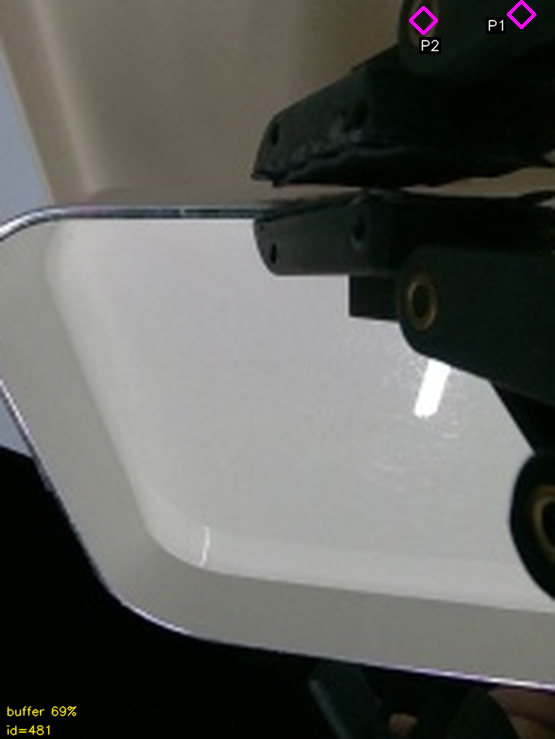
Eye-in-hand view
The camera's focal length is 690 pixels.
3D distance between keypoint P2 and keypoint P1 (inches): 0.5
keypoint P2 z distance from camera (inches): 2.5
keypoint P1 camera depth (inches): 2.1
